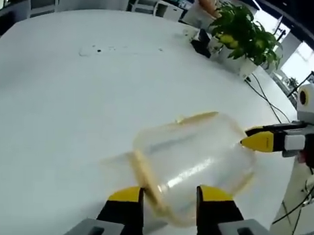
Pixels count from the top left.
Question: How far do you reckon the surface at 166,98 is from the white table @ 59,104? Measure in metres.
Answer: 0.212 metres

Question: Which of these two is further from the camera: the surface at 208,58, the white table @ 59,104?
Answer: The surface at 208,58

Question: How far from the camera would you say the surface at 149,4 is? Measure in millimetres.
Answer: 2221 millimetres

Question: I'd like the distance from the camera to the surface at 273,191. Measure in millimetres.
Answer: 237 millimetres

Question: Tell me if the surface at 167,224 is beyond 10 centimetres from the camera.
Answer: Yes

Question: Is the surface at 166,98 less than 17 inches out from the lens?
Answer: Yes

